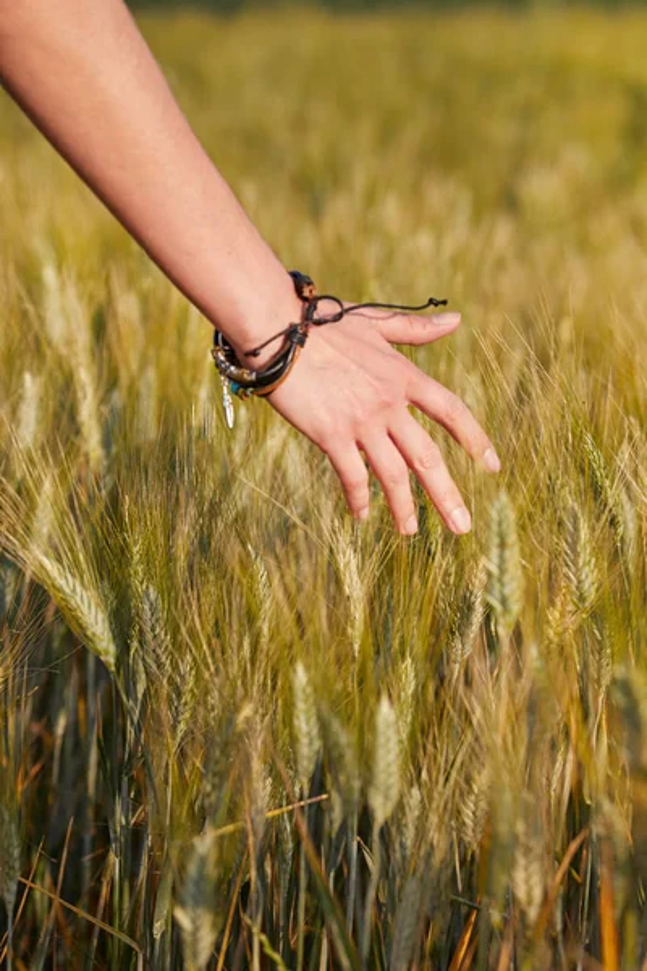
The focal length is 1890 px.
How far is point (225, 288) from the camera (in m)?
1.159
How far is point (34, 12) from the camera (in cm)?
106.4
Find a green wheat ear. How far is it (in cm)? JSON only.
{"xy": [503, 563], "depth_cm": 107.7}
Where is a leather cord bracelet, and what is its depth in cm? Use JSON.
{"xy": [291, 347], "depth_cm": 118.3}
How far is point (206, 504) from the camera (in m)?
1.231
